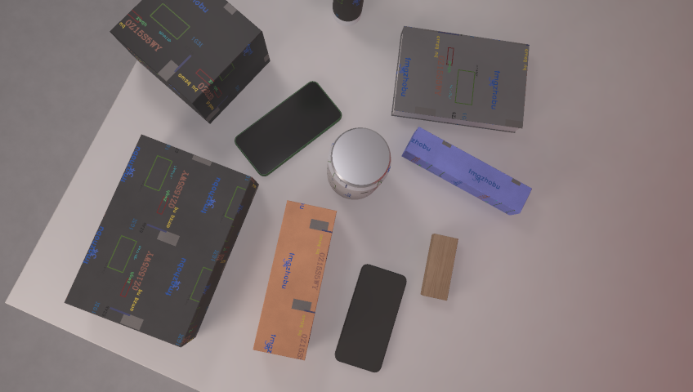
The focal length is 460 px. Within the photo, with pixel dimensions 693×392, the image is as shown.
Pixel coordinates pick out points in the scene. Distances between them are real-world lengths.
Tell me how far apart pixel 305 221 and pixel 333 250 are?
8.5cm

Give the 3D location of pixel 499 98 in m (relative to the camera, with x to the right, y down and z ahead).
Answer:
(0.236, -0.150, 0.702)

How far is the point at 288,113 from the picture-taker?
0.702 m

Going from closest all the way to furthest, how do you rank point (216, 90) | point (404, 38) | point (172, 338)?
point (172, 338)
point (216, 90)
point (404, 38)

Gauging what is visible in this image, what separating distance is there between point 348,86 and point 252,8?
7.80 inches

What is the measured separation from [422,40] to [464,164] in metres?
0.205

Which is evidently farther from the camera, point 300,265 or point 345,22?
point 345,22

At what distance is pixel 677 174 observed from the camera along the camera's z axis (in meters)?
0.733

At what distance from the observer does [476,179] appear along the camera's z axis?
673 millimetres

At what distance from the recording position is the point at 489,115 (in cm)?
69.8

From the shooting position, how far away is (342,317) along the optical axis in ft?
2.225

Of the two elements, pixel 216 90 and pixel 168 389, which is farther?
pixel 168 389

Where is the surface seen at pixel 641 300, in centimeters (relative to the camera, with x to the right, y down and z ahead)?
(45.5, 16.1, 70.6)

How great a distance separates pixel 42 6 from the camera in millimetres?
1574

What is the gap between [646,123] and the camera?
74.1 centimetres

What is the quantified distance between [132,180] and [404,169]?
39.0cm

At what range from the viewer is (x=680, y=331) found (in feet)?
2.307

